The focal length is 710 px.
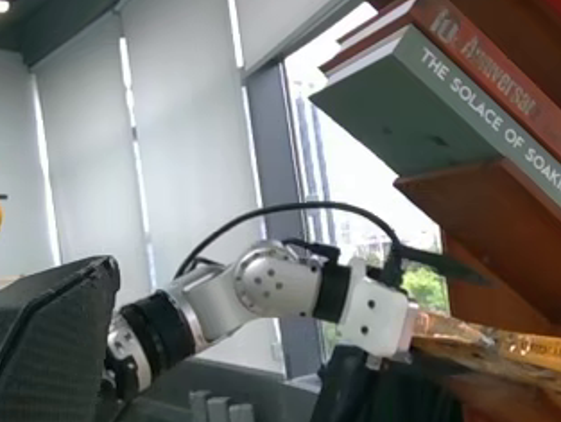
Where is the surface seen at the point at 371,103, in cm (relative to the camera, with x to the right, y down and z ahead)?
(6.1, -7.2, 46.5)

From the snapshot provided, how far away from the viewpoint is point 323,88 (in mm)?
486

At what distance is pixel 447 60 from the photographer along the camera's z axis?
417mm

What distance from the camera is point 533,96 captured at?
430mm

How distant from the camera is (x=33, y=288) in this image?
0.085 meters

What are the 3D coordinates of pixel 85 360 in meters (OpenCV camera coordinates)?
(-0.025, 0.019, 0.090)

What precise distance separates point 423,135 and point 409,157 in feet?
0.108

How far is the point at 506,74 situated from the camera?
1.396 feet

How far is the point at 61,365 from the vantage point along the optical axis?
0.081 metres

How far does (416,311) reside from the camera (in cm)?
49.4

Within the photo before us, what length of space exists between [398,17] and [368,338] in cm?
21.6

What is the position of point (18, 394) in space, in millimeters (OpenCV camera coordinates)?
(-26, 18, 70)

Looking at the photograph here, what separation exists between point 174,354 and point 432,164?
0.221 m

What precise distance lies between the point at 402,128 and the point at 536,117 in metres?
0.086

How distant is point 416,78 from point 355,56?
6.1cm

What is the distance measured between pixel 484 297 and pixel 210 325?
226 millimetres

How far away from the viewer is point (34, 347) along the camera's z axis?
0.075 metres

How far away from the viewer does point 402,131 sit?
0.471 metres
